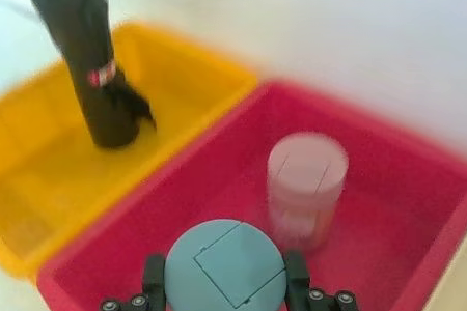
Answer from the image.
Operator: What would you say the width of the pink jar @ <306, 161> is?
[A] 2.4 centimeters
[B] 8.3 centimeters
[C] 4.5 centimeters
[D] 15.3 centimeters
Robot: [C] 4.5 centimeters
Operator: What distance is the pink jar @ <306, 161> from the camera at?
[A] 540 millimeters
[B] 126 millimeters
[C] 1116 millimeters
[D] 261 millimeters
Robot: [D] 261 millimeters
